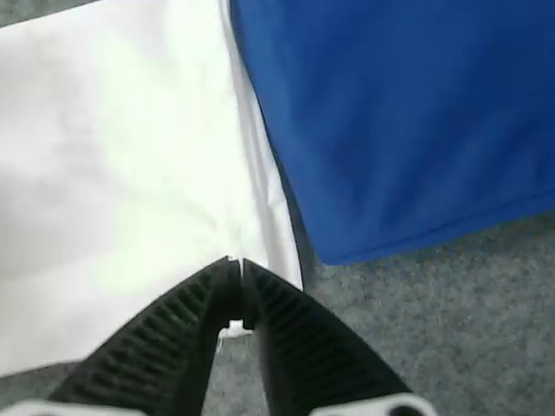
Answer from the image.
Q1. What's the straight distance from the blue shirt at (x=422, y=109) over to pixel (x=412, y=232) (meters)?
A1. 0.046

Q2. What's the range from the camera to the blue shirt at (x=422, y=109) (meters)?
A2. 0.169

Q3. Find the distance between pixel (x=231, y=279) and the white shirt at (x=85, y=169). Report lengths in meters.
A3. 0.110

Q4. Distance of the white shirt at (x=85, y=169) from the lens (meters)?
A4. 0.198

